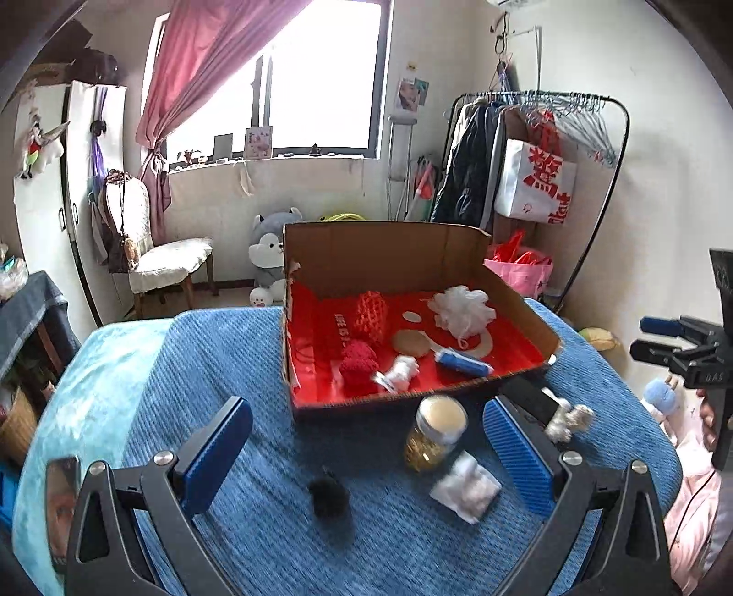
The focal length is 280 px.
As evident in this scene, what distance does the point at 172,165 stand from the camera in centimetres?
143.2

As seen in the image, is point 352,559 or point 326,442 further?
point 326,442

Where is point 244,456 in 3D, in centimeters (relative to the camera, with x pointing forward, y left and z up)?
(23.9, 12.4, -13.8)

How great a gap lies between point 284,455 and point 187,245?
1728mm

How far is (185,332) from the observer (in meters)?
0.378

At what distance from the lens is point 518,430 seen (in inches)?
3.19

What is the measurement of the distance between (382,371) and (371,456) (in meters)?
0.115

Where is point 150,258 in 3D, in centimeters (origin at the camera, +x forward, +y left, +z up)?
(129.5, 131.3, 36.1)

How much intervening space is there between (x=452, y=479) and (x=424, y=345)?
0.658 ft

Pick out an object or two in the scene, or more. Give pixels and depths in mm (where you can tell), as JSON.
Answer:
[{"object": "white mesh puff", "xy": [463, 312]}, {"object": "black pom-pom", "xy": [328, 497], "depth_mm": 199}, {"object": "orange foam net", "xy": [372, 311]}, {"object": "red knitted toy", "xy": [358, 362], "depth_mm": 325}, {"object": "white tissue packet", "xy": [465, 485], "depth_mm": 222}, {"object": "clothes rack", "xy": [627, 130]}]

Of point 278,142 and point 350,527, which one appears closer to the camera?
point 350,527

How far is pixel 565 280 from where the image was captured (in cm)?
103.3

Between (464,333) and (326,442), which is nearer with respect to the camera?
(326,442)

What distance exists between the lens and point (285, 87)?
4.488 feet

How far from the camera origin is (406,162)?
166.5 cm

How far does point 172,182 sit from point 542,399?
7.236 ft

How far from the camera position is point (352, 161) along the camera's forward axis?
165.5 cm

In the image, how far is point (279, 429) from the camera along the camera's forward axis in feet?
0.889
